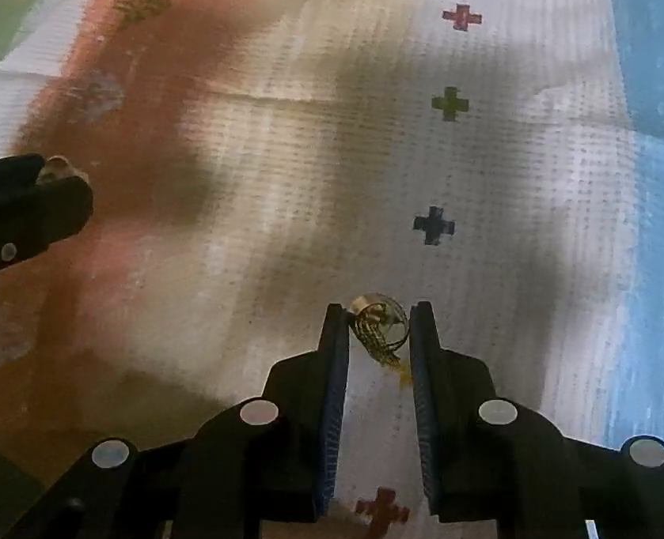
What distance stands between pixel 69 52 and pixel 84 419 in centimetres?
20.7

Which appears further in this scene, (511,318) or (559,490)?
(511,318)

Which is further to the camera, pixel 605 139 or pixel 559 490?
pixel 605 139

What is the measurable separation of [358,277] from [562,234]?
0.270 feet

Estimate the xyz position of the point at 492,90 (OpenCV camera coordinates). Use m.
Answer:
(0.071, -0.079, 0.198)

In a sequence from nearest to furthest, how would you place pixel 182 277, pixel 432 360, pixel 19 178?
pixel 432 360 < pixel 19 178 < pixel 182 277

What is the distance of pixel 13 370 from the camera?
192 millimetres

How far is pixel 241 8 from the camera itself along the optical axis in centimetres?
23.5

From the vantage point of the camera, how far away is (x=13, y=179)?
12.3 centimetres

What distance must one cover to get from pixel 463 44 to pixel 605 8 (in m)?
0.09

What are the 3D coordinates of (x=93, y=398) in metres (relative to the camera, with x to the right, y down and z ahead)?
(-0.105, 0.059, 0.191)

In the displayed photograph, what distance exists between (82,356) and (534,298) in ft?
0.63

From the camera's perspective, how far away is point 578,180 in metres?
0.18

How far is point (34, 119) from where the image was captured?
233 millimetres

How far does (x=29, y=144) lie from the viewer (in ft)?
0.75

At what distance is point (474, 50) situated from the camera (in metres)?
0.21

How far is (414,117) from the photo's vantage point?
20.2cm

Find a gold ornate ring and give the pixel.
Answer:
(377, 325)
